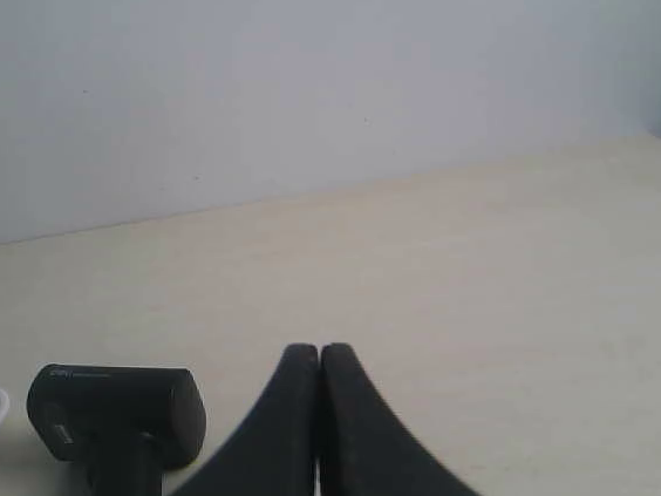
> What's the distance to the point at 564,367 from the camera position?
That's 39.9 centimetres.
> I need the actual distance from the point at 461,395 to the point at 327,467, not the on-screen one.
It's about 30.9 centimetres.
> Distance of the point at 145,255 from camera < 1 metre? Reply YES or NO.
YES
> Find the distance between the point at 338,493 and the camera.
The point at 338,493 sits about 7.9 centimetres away.
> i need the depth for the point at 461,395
About 38.9 centimetres.
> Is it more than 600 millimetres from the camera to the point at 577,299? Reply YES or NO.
NO
